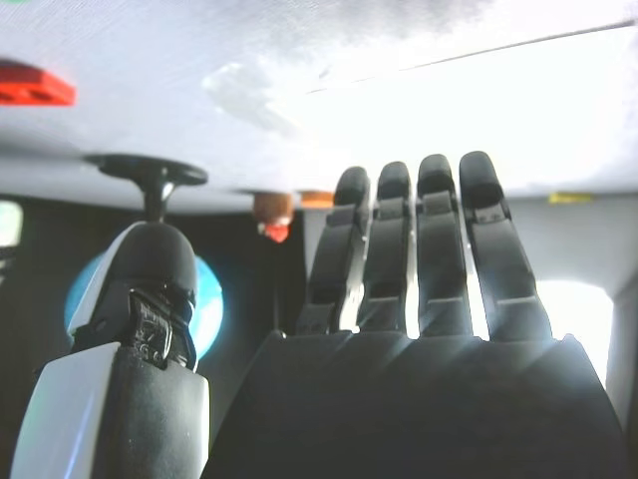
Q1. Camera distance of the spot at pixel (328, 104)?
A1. 185 mm

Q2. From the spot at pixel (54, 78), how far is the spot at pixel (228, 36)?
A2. 107 mm

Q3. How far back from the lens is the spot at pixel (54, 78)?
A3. 161 mm

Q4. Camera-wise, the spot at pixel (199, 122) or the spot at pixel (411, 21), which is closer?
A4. the spot at pixel (411, 21)

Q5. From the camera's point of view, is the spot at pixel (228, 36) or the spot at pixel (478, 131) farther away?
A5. the spot at pixel (478, 131)

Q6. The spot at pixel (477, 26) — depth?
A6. 119 mm

